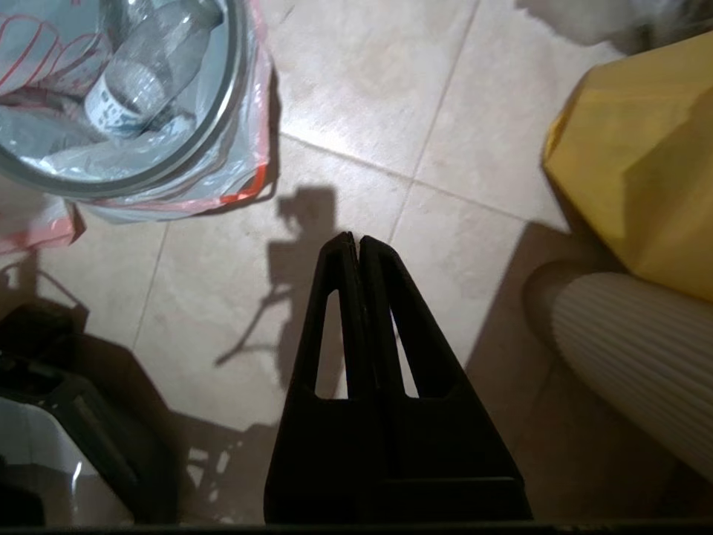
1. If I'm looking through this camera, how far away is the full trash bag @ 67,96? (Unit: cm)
Approximately 43.2 cm.
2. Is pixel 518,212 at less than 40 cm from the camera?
No
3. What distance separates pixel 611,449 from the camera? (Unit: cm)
The depth is 78.5 cm.
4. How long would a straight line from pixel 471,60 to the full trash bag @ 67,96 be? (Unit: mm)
About 492 mm, straight-line.
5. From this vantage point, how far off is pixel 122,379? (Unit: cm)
I'd say 68.7 cm.
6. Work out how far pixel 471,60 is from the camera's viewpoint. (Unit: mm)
Estimated at 649 mm.
